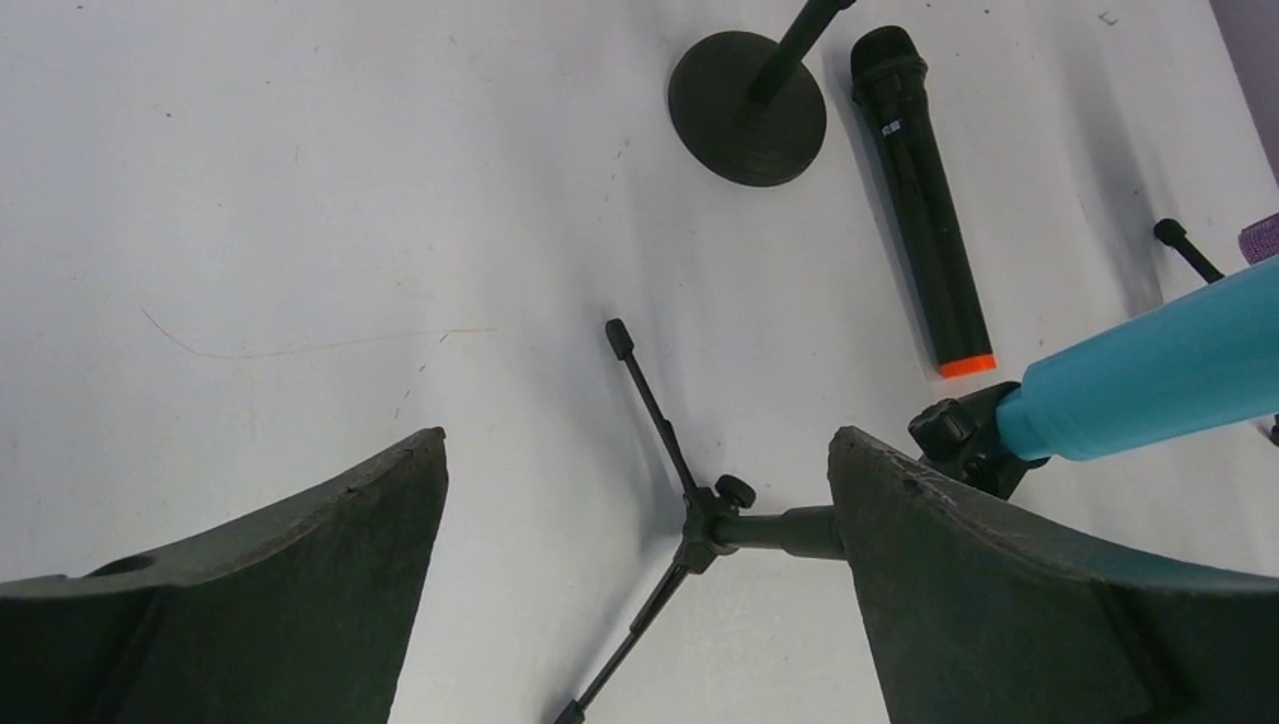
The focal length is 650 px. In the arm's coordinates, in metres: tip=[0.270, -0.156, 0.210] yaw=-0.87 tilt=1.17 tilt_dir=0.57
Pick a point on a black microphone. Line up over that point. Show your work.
Black microphone: pixel (890, 68)
Going straight down, the gripper lands at: (533, 503)
Offset right in the image ≈ 0.217 m
Offset up in the image ≈ 0.281 m
Image right, in the arm's axes = (cos(yaw), sin(yaw)) = (cos(-0.87), sin(-0.87)) = (0.645, -0.764)
Image up, in the arm's axes = (-sin(yaw), cos(yaw)) = (0.764, 0.645)
Move = offset right × image right + offset up × image up = 0.217 × (0.645, -0.764) + 0.281 × (0.764, 0.645) = (0.355, 0.015) m
Target = tip + move = (0.270, -0.156) + (0.355, 0.015) = (0.625, -0.141) m
Length of the move = √(0.355² + 0.015²) = 0.355 m
Lined up to begin with (within 0.02 m)? 0.355 ≥ 0.02, so no
